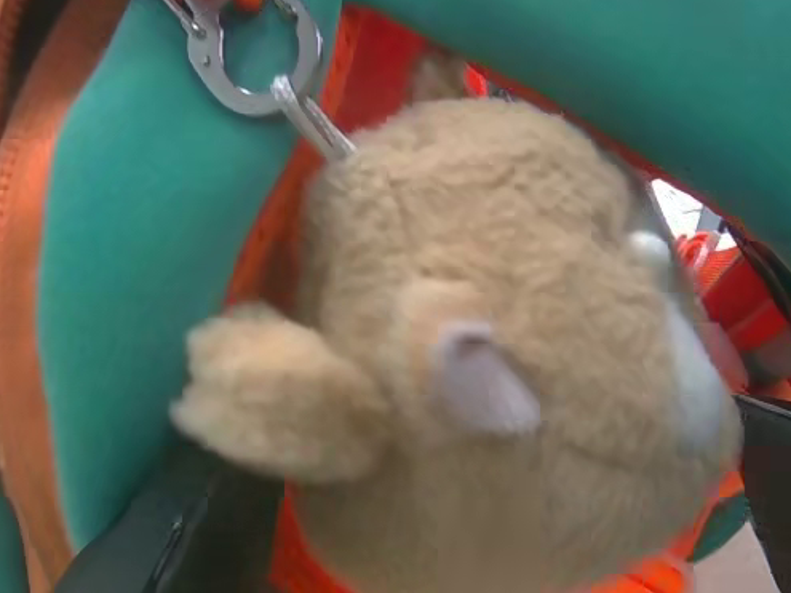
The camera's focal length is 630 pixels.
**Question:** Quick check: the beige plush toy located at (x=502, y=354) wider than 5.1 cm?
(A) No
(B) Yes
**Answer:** B

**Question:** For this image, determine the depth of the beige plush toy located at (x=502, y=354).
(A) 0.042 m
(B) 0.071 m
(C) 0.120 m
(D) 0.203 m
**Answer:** B

